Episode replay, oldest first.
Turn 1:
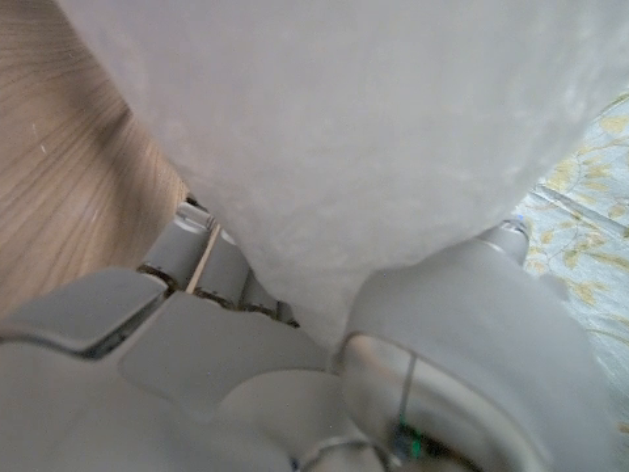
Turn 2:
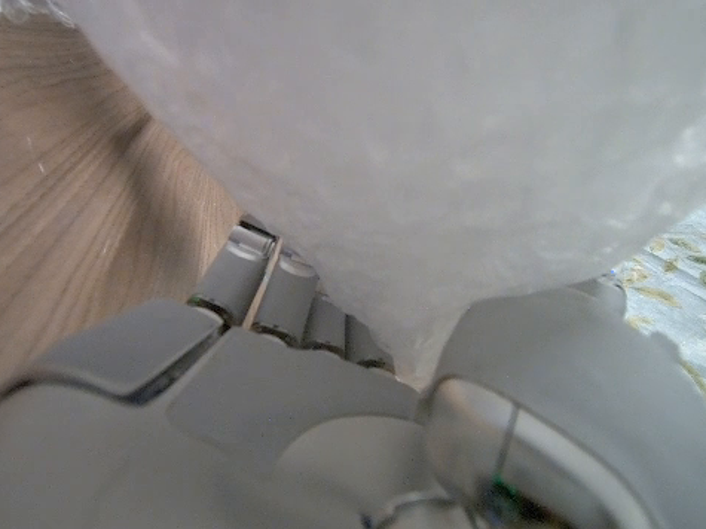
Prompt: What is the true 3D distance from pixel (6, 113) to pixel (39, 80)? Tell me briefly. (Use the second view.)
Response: About 6.5 centimetres.

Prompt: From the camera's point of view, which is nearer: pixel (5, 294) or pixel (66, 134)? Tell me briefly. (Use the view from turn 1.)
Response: Pixel (5, 294), I think.

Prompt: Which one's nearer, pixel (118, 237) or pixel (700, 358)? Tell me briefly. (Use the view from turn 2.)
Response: Looks like pixel (118, 237).

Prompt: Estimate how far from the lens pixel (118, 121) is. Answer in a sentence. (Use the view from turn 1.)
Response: Its depth is about 31.1 centimetres.

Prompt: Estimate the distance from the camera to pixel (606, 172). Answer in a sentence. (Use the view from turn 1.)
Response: It's roughly 54.8 centimetres from the lens.

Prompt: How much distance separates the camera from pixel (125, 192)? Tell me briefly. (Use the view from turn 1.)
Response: About 25.3 centimetres.

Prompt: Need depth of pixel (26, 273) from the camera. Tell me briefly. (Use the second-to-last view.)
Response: About 13.2 centimetres.

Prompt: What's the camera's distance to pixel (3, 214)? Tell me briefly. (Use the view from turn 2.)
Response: About 15.6 centimetres.

